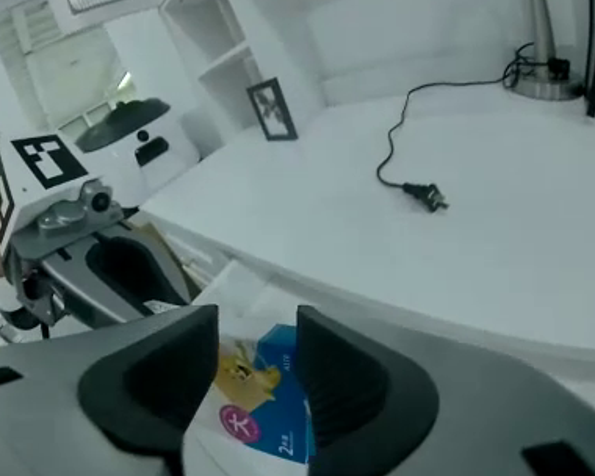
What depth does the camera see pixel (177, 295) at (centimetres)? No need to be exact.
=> Approx. 17 centimetres.
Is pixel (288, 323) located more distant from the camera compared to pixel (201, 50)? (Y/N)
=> N.
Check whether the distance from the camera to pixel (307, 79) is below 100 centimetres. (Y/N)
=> Y.
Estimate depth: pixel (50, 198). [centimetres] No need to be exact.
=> Approx. 11 centimetres.
